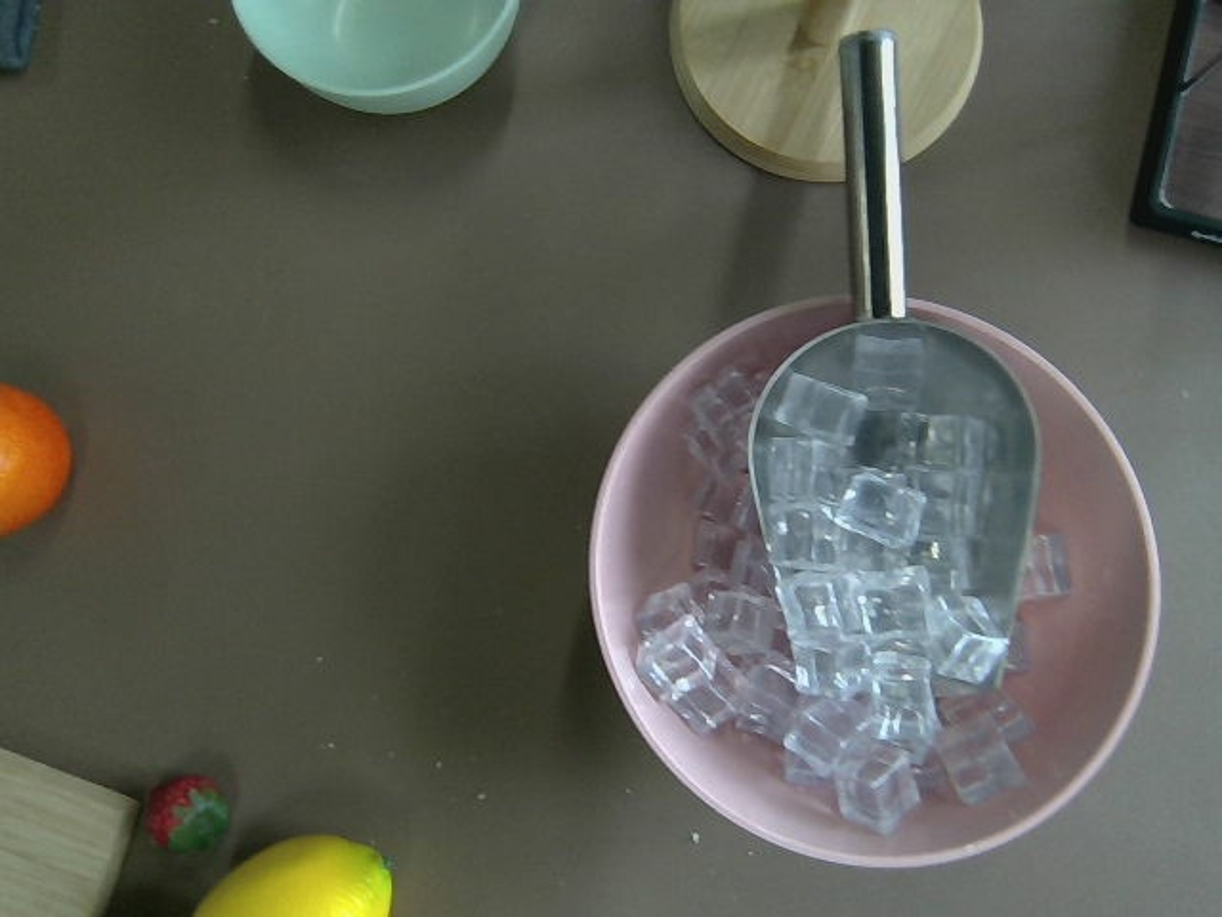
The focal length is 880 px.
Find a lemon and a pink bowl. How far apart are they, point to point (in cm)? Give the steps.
Lemon: pixel (312, 874), depth ≈ 36.1 cm
Pink bowl: pixel (1093, 639), depth ≈ 33.1 cm
Difference across the image ≈ 32.0 cm
Depth difference = 36.1 - 33.1 = 3.0 cm
Straight-line distance = √(difference across the image² + depth difference²) = √(32.0² + 3.0²) = 32.1 cm
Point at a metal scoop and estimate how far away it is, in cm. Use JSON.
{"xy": [969, 383], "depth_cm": 31.9}
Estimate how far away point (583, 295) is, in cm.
42.7
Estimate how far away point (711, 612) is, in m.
0.357
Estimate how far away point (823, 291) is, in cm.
42.2
